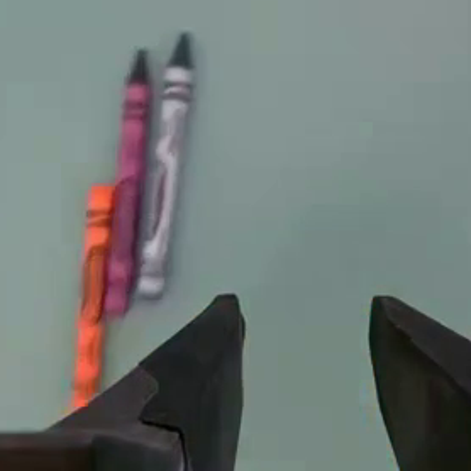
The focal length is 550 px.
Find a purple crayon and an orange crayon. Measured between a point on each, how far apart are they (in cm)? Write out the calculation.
Purple crayon: pixel (136, 97), depth ~ 18.9 cm
Orange crayon: pixel (102, 192), depth ~ 19.1 cm
Offset in the image plane ~ 3.5 cm
Depth offset = 19.1 - 18.9 = 0.2 cm
Straight-line distance = sqrt(offset in the image plane**2 + depth offset**2) = sqrt(3.5**2 + 0.2**2) = 3.5 cm
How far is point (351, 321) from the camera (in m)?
0.192
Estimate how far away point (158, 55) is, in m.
0.190
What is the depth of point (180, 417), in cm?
6.2
